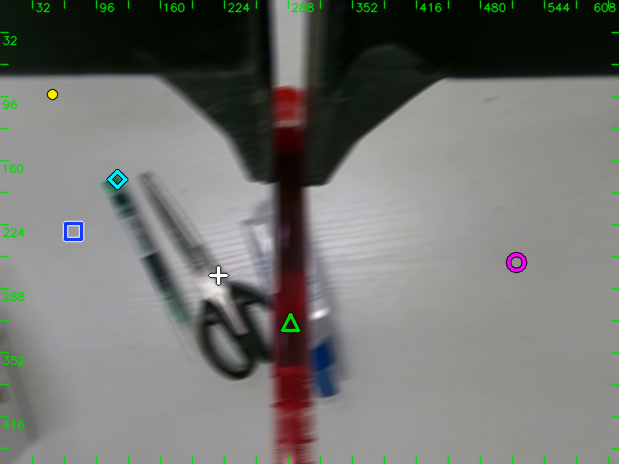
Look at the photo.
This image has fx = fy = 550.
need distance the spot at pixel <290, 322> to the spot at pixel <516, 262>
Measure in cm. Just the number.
24.3
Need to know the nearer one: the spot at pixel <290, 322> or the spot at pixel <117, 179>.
spot at pixel <290, 322>
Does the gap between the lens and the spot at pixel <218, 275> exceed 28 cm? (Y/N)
Y
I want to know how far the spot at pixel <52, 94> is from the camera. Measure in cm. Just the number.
36.0
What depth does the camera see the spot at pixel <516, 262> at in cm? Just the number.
33.6
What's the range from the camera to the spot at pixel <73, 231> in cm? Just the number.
38.3
